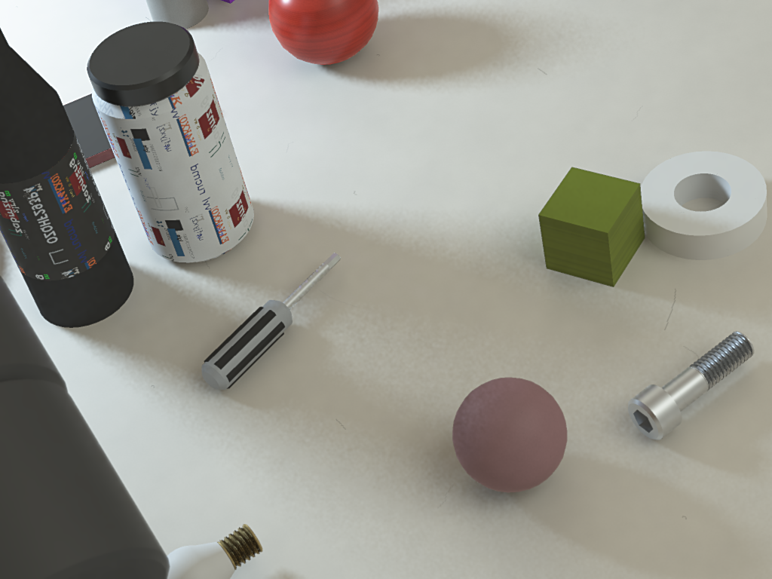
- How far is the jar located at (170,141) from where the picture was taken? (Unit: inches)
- 34 inches
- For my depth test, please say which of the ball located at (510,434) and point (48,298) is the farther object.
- Point (48,298)
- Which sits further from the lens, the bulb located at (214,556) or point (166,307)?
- Point (166,307)
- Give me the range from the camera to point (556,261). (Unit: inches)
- 35 inches
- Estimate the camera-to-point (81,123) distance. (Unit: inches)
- 41 inches
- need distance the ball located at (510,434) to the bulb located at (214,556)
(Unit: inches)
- 6 inches
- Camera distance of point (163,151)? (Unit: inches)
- 35 inches
